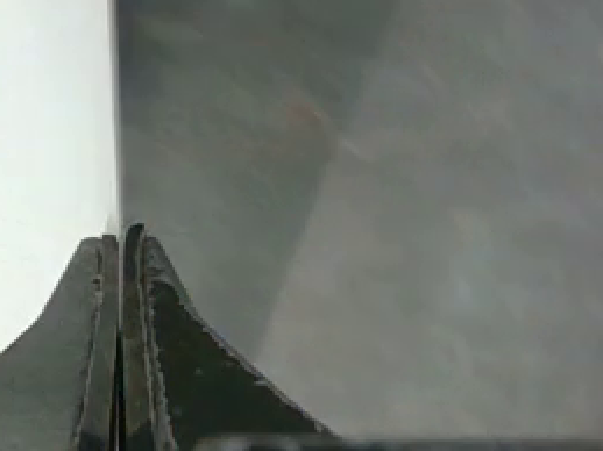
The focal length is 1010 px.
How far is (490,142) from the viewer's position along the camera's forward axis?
16.11 inches

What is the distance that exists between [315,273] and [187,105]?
0.08 metres

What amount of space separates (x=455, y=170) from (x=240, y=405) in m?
0.33

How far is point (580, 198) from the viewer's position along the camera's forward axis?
0.42m

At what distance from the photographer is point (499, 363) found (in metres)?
0.43

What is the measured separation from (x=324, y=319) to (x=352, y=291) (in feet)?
0.05

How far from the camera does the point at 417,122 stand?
40.1cm

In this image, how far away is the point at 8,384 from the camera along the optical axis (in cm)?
8.7

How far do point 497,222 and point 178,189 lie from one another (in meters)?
0.13

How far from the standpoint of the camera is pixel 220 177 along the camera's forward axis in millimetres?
389

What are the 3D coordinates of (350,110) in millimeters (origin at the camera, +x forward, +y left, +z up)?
(394, -18, 45)

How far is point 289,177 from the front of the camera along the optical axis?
395 mm

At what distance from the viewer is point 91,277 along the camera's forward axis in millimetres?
119

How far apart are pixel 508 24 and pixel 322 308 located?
5.18 inches

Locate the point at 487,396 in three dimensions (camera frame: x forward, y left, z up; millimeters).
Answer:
(435, -73, -69)

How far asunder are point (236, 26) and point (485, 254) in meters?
0.14

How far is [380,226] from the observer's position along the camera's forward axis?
40.8cm

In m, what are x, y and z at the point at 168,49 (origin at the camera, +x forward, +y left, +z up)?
(0.373, 0.050, 0.066)
